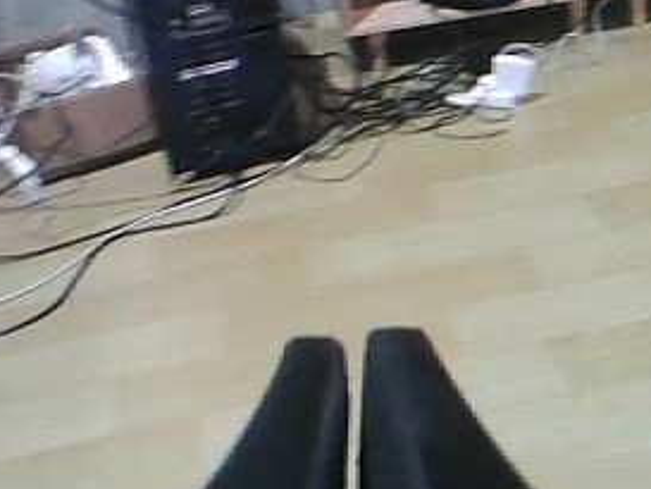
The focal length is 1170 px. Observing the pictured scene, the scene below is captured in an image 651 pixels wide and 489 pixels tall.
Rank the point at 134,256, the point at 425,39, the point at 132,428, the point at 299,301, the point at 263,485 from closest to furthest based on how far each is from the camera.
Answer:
the point at 263,485
the point at 132,428
the point at 299,301
the point at 134,256
the point at 425,39

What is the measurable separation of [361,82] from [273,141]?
385mm

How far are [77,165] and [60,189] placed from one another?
0.06 metres

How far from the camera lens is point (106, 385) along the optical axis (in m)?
1.73

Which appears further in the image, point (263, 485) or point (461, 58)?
point (461, 58)

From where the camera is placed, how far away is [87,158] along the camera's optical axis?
2319 mm

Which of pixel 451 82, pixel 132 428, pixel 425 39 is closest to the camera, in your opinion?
pixel 132 428

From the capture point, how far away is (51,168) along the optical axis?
7.554 feet

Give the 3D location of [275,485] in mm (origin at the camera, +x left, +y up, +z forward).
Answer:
(4, -18, 89)

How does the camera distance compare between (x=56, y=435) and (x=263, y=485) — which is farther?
(x=56, y=435)

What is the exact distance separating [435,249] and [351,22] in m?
0.78

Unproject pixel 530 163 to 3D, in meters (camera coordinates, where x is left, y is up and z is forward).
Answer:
(-0.374, 0.146, 2.128)

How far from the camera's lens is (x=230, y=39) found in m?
2.11

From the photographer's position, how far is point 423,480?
8.9cm

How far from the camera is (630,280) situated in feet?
5.81

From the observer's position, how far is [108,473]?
156.6 centimetres

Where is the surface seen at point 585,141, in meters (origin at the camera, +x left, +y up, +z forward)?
(-0.485, 0.190, 2.174)

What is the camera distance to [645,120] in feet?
7.25

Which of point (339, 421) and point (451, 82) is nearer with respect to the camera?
point (339, 421)

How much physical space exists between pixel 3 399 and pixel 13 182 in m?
0.65

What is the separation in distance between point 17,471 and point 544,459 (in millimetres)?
681

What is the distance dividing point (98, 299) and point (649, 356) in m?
0.86

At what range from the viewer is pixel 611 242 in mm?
1870
